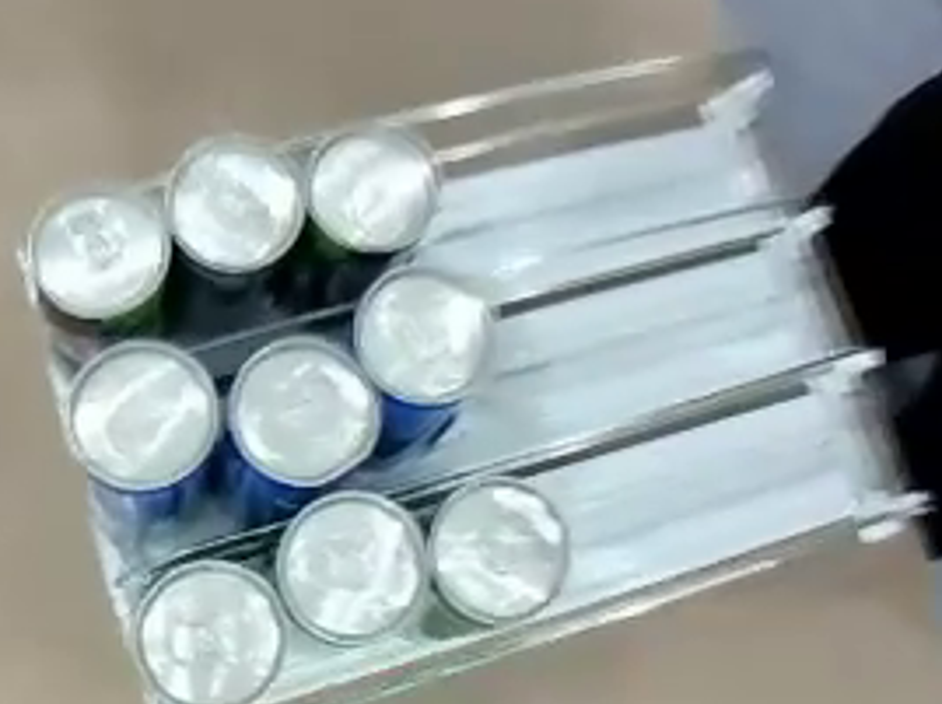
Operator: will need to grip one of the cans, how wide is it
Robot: I'd say 55 mm.
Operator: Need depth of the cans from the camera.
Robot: Around 427 mm.
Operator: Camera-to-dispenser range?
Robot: The camera is 603 mm from the dispenser.
